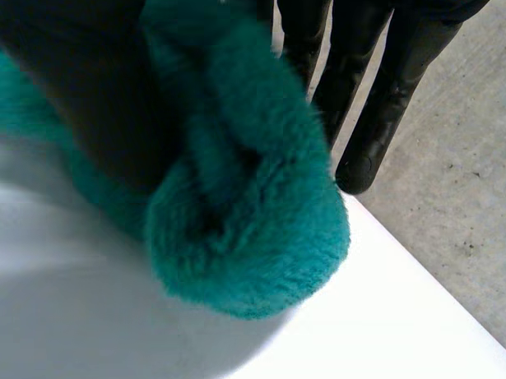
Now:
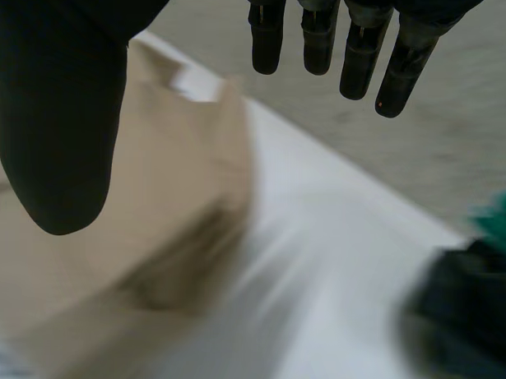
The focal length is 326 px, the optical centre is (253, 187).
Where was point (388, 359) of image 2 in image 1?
out of view
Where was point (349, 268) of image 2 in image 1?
out of view
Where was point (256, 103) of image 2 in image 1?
[372, 203]
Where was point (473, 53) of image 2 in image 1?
out of view
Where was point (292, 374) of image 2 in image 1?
out of view
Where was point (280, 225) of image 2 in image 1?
out of view
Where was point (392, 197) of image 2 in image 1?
out of view
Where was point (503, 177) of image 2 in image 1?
out of view
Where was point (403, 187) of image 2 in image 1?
out of view
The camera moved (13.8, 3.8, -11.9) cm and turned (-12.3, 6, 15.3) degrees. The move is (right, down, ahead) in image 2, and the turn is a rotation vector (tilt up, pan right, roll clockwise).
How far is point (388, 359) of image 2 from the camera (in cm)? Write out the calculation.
In image 1: out of view, so can't triangulate
Depth by eye ~ 26.8 cm
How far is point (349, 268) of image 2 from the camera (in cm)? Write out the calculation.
In image 1: out of view, so can't triangulate
Depth by eye ~ 35.7 cm
